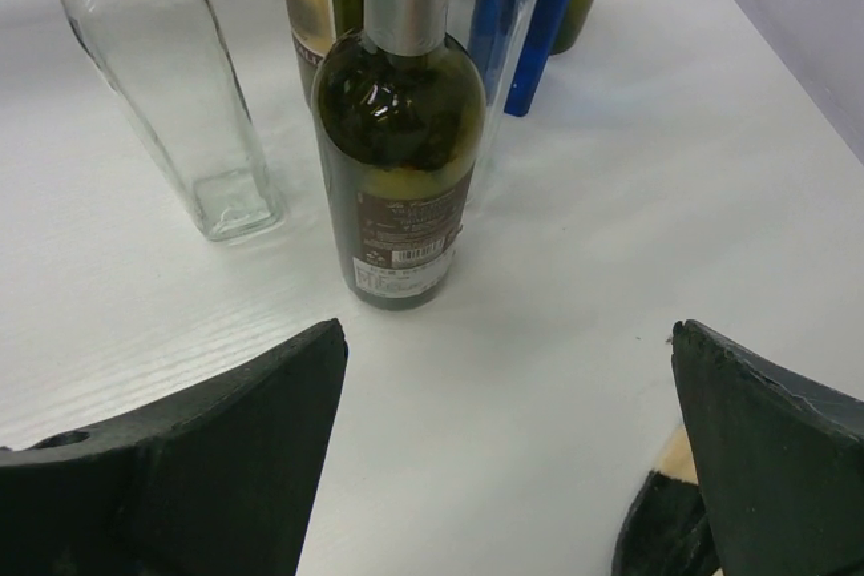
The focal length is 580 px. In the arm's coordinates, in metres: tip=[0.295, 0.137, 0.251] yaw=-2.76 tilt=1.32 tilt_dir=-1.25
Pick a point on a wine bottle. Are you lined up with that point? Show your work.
Wine bottle: at (396, 91)
Going straight down, the gripper lands at: (425, 448)
Gap right in the image ≈ -0.035 m
Gap up in the image ≈ 0.103 m
Image right, in the arm's axes = (cos(yaw), sin(yaw)) = (cos(-2.76), sin(-2.76)) = (-0.928, -0.372)
Image up, in the arm's axes = (-sin(yaw), cos(yaw)) = (0.372, -0.928)
Move = gap right × image right + gap up × image up = -0.035 × (-0.928, -0.372) + 0.103 × (0.372, -0.928) = (0.071, -0.083) m
Target = tip + move = (0.295, 0.137) + (0.071, -0.083) = (0.366, 0.054) m
Distance to move = √(0.071² + (-0.083)²) = 0.109 m
Lined up (within 0.02 m)? 0.109 ≥ 0.02, so no
